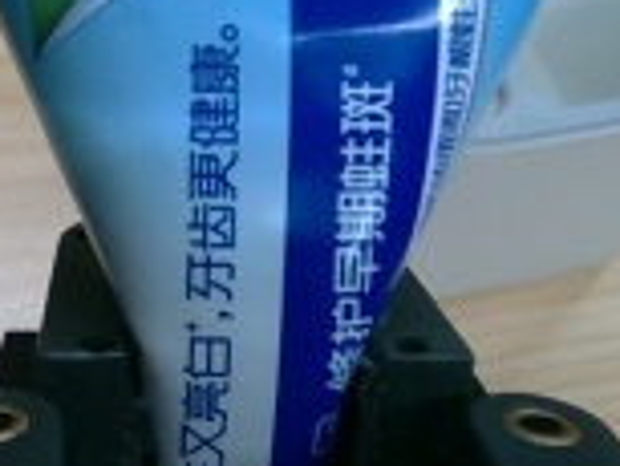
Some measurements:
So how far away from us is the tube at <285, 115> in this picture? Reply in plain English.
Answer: The tube at <285, 115> lies at roughly 0.068 m from the camera.
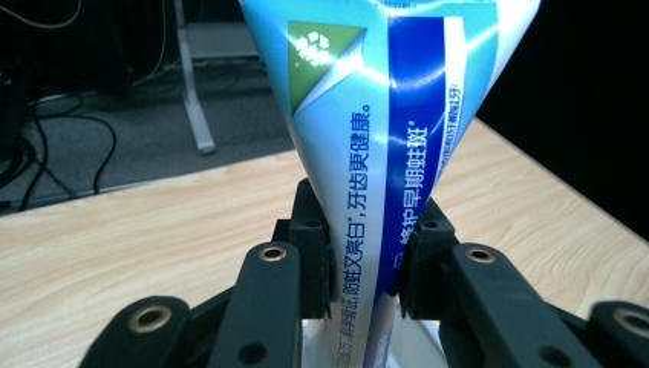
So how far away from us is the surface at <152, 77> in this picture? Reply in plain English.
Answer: The surface at <152, 77> lies at roughly 1.674 m from the camera.
